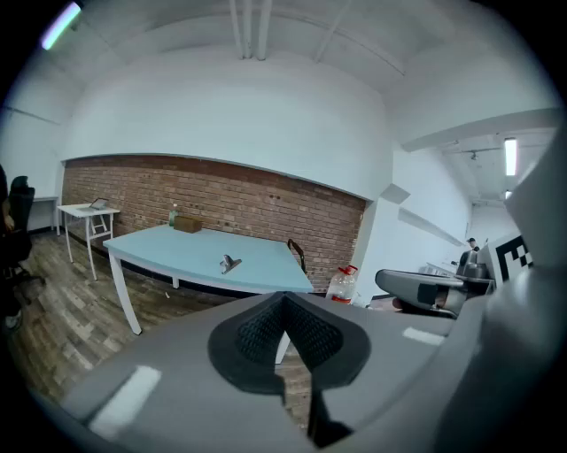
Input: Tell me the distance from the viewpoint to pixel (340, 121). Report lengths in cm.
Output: 113.2cm
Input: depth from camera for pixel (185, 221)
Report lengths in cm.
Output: 92.7cm
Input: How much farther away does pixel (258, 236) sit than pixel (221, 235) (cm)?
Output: 20.8cm
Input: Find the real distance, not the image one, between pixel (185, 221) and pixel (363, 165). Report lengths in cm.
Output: 179.3cm
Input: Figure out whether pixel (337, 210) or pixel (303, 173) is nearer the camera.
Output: Pixel (303, 173)
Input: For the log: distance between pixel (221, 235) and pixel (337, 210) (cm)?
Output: 121.1cm
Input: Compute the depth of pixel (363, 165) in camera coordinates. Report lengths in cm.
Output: 124.6cm
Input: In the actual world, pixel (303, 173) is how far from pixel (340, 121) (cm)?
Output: 76.2cm
